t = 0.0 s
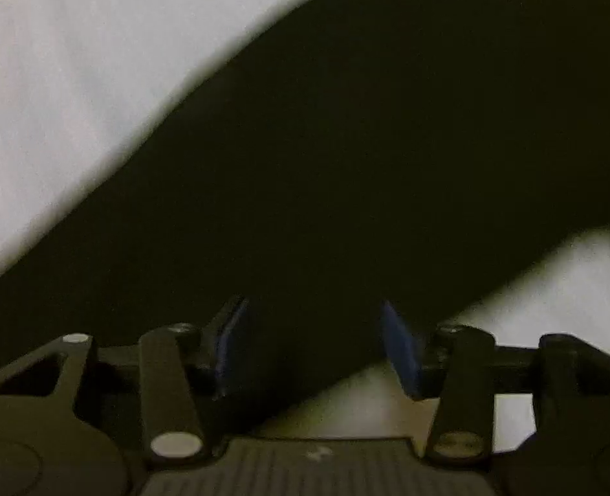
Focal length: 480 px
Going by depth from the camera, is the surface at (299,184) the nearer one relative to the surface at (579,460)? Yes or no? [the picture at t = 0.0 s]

no

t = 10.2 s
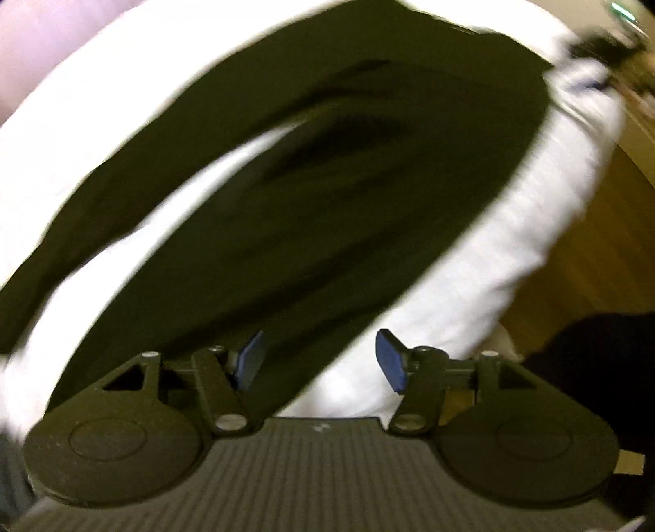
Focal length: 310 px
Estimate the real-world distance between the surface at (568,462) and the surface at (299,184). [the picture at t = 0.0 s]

6.1 inches

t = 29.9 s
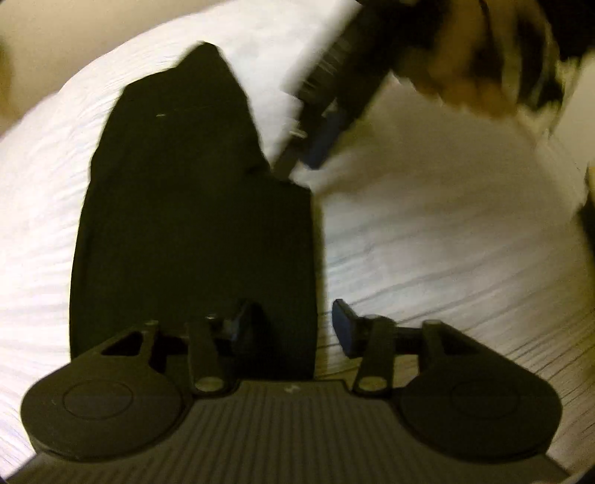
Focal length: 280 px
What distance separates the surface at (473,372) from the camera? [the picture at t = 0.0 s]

3.5 inches

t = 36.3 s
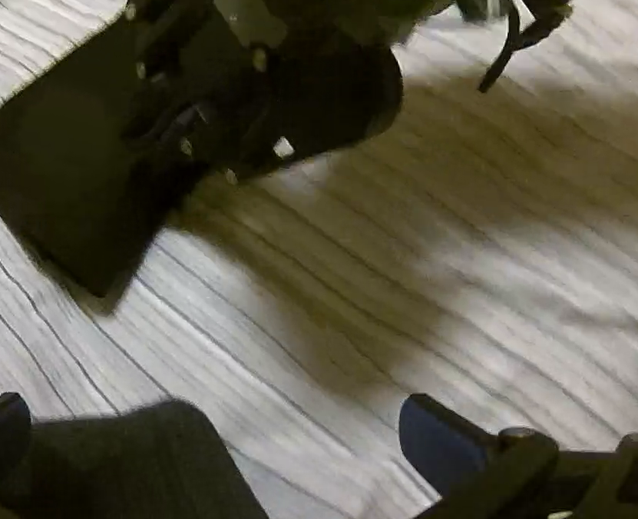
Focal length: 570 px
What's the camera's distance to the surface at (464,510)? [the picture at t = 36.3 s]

3.0 inches

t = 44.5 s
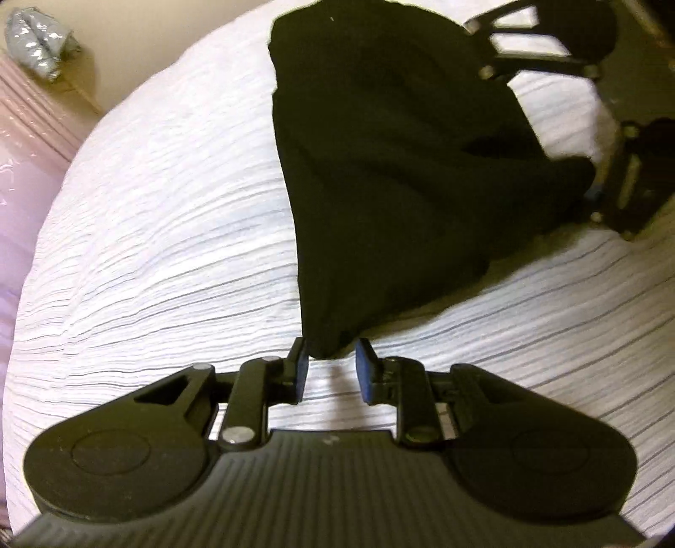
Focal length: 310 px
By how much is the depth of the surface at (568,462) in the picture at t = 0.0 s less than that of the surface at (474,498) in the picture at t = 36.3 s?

1.0 inches

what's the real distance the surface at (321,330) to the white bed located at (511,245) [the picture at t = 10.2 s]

6.8 inches

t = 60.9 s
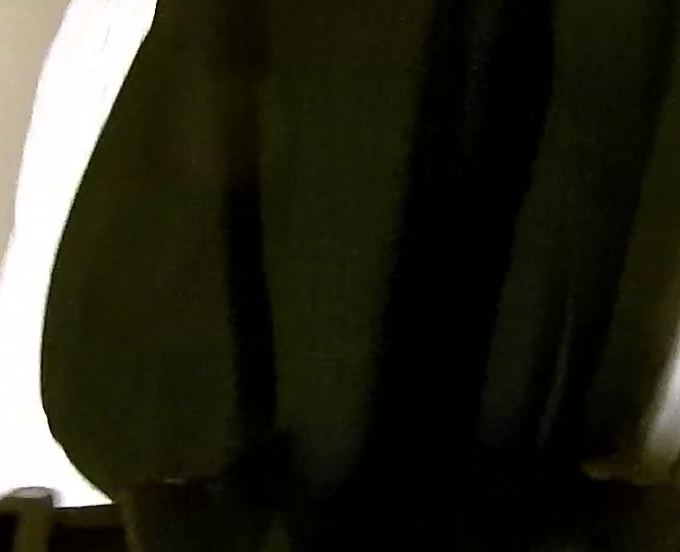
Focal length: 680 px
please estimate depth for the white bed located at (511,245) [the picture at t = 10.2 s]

8.7 inches

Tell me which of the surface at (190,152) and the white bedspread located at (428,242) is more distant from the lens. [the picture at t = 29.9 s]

the surface at (190,152)

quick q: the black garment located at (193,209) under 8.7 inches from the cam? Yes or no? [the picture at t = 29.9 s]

yes

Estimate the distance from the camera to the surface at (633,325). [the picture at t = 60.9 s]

4.4 inches

